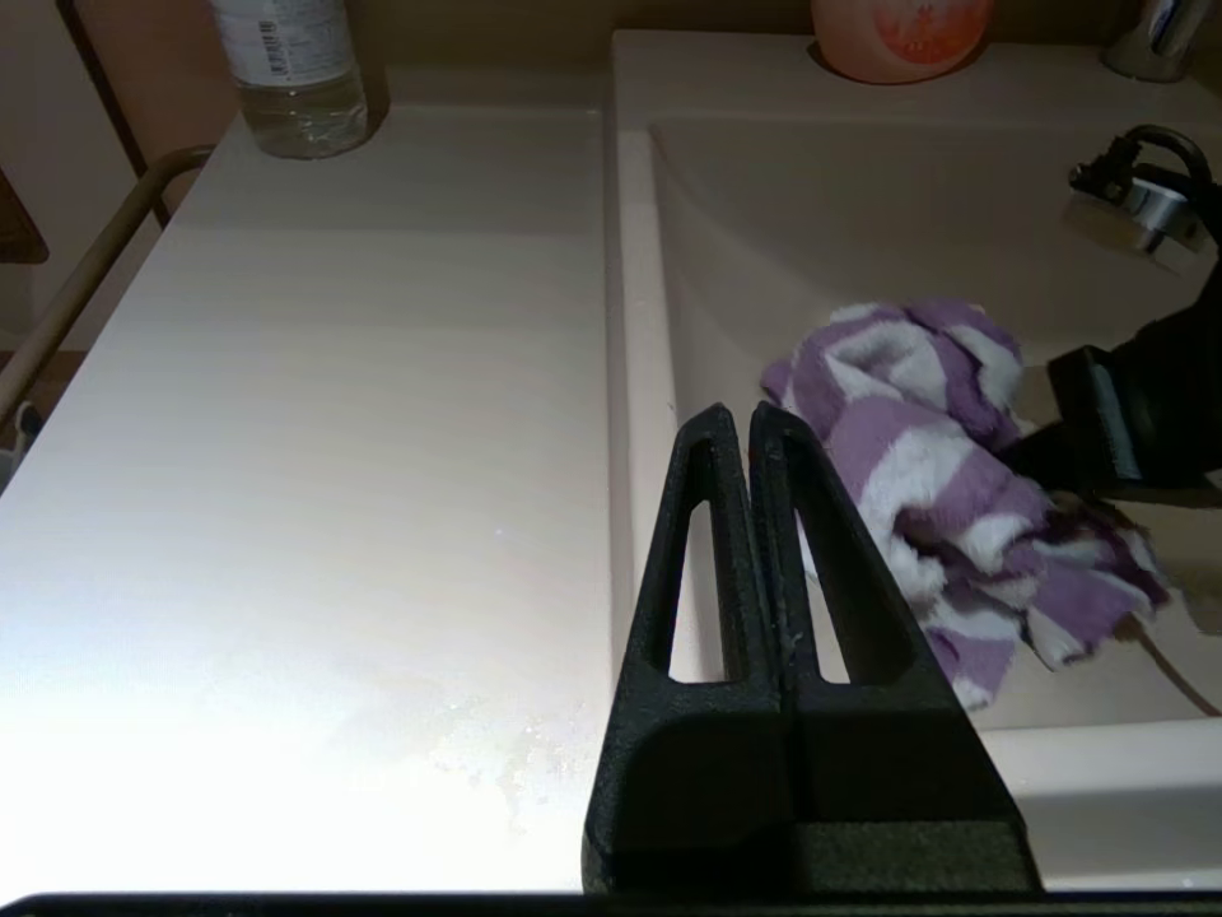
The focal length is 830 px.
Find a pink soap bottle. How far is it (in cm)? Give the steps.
Pixel: (890, 40)
Endpoints: (819, 42), (979, 42)
Span in pixels = 979 - 819 = 160 px
True span: about 8.7 cm
Depth = focal length * true span / span in pixels = 830 * 8.7 / 160 = 45.1 cm
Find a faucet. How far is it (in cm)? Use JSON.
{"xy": [1144, 55], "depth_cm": 46.1}
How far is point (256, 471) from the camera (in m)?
0.324
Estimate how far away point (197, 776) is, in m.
0.245
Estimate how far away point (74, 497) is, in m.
0.311
